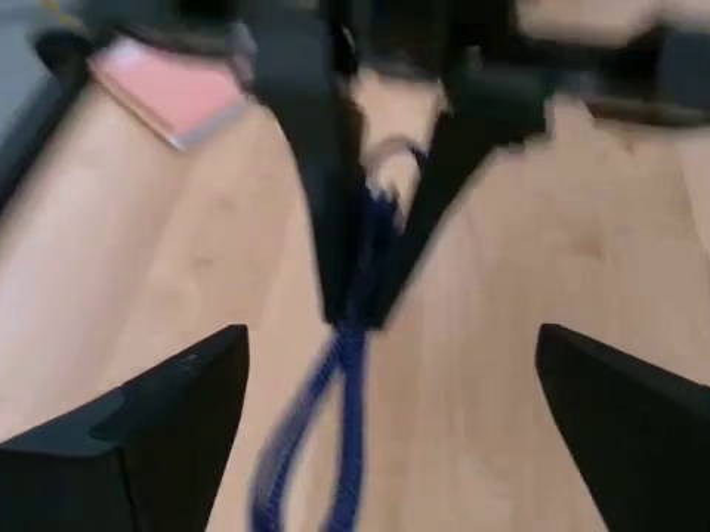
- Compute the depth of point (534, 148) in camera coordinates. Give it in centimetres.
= 30.3
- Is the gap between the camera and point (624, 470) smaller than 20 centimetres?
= Yes
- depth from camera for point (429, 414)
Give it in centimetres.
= 23.1
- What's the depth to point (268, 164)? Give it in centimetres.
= 34.7
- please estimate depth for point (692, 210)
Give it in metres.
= 0.258
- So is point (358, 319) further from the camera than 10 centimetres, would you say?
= Yes
